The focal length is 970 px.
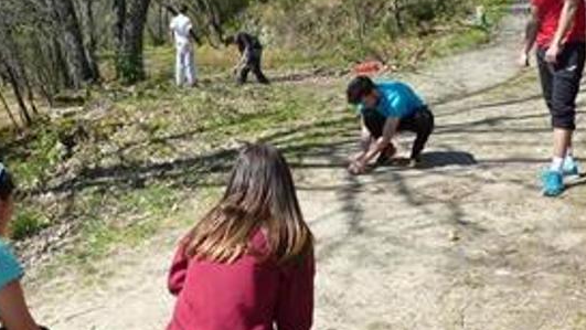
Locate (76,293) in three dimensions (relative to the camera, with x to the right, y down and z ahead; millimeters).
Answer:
(-1427, 844, 6404)

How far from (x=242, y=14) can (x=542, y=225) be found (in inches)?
1212

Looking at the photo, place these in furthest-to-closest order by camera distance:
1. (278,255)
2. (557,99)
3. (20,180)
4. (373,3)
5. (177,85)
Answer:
(373,3) → (177,85) → (20,180) → (557,99) → (278,255)

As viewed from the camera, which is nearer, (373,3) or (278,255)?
(278,255)

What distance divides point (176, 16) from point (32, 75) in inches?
1190

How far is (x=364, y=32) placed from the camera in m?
20.2

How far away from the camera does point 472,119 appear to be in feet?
32.1

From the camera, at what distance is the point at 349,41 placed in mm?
19789

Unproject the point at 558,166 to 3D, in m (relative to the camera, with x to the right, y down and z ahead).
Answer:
(1.82, 0.01, 6.70)

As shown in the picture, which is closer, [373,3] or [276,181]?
[276,181]

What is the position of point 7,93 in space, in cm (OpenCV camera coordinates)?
(-1357, -340, 4578)

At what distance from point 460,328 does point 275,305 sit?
59.7 inches

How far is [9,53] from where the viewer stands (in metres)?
38.3

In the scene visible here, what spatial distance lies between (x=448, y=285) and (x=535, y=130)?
371cm

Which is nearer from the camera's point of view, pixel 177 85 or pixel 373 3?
pixel 177 85

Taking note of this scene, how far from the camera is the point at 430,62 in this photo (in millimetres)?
14428

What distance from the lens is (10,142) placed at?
647 inches

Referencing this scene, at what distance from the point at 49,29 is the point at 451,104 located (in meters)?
23.5

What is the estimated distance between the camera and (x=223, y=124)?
11.8m

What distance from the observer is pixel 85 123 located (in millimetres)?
13102

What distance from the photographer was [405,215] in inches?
269

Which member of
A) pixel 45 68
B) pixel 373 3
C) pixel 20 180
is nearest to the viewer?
pixel 20 180

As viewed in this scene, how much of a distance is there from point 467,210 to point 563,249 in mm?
1065
